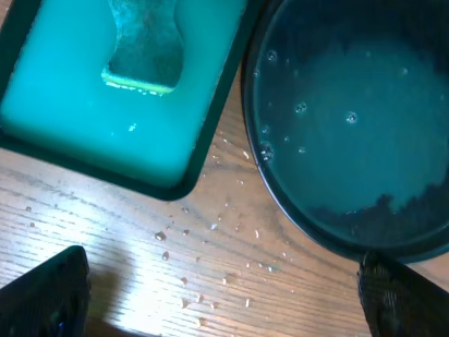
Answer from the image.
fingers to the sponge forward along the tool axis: 25.1 centimeters.
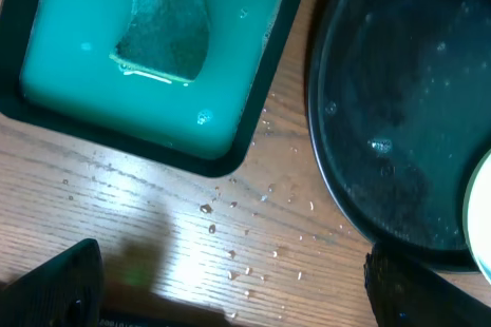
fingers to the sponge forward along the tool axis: 18.3 centimeters.
